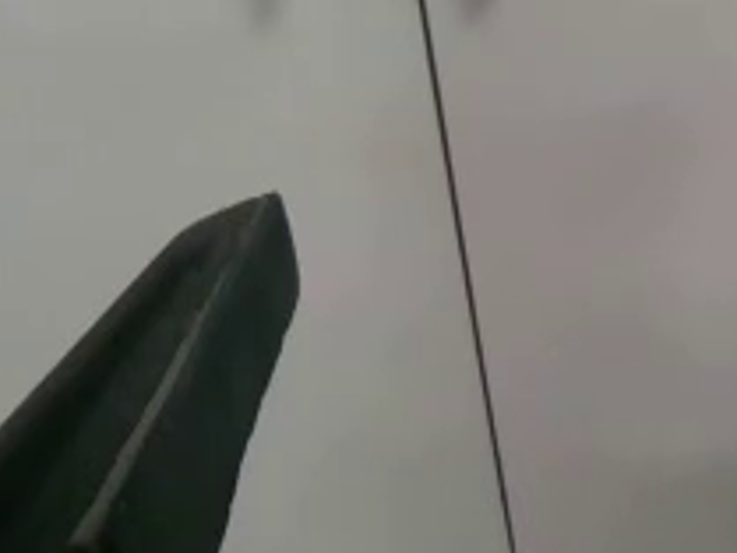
Q: Assess if pixel 587,392 is at a larger distance from the camera than pixel 315,163.
Options: Yes | No
A: Yes
Q: For pixel 414,537 and pixel 671,103, which is farther from the camera?
Options: pixel 671,103 | pixel 414,537
A: pixel 414,537
Q: what is distance of pixel 372,343 to the camera
Options: 0.25 metres | 0.49 metres
A: 0.49 metres
Q: If I drew a straight line from pixel 12,195 to pixel 587,392, how long would it be?
Options: 0.45 metres | 0.24 metres
A: 0.24 metres
Q: Is the separation between pixel 372,290 and the camera under 0.29 metres?
Options: No | Yes
A: No
Q: Compute the depth of pixel 12,195 in camera coordinates.
Options: 3.60 metres | 1.81 metres | 0.91 metres | 0.46 metres
A: 0.46 metres
Q: Work out how far pixel 671,103 is from pixel 372,343.
Options: 0.09 metres | 0.17 metres
A: 0.17 metres
